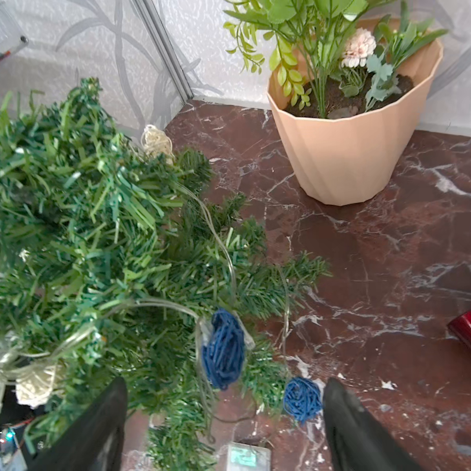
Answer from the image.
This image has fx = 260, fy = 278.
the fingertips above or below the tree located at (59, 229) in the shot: Below.
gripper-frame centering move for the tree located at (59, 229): Left 97 mm; up 22 mm.
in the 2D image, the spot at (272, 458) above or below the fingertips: Below.
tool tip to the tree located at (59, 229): 127 mm.
